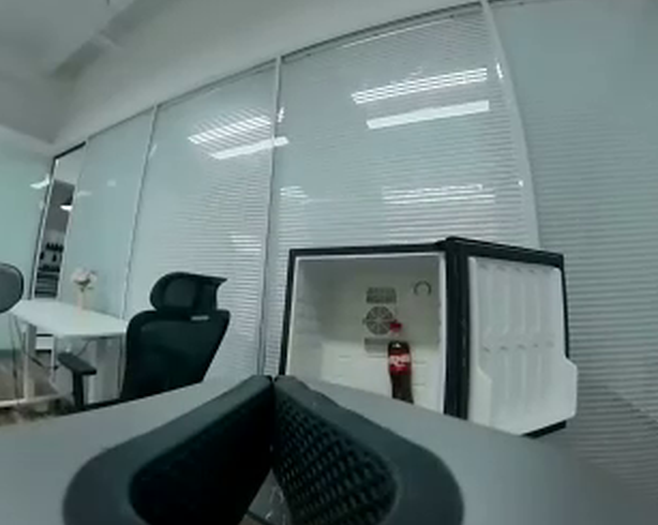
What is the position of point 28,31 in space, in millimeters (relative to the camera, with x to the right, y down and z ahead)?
(-2955, -2299, 1895)

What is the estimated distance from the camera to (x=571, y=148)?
1.01 m

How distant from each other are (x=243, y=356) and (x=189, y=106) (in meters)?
1.61

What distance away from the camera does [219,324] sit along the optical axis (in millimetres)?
1344

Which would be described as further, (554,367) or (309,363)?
(309,363)

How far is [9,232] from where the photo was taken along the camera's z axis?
8.198 feet

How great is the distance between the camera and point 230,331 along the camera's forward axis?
1.54 meters

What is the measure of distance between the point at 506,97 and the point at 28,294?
4484mm

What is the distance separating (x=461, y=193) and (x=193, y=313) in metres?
1.12

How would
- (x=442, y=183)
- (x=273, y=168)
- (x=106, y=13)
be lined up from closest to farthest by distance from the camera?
(x=442, y=183) < (x=273, y=168) < (x=106, y=13)

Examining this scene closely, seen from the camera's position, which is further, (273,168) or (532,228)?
(273,168)

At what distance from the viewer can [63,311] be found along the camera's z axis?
5.259ft

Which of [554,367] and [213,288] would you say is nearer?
[554,367]

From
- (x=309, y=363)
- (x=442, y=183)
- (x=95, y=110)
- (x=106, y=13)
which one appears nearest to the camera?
(x=309, y=363)

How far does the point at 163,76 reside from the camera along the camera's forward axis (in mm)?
1999

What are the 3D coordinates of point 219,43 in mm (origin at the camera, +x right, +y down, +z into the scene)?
(-688, -1451, 1773)

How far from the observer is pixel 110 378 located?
59.45 inches

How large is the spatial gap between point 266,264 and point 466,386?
105.3cm

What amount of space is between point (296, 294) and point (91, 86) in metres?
3.58

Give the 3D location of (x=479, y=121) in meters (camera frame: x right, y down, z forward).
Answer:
(0.599, -0.531, 1.162)

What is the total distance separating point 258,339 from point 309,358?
61.3 cm

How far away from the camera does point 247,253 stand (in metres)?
1.54

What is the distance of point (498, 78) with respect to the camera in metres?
1.13
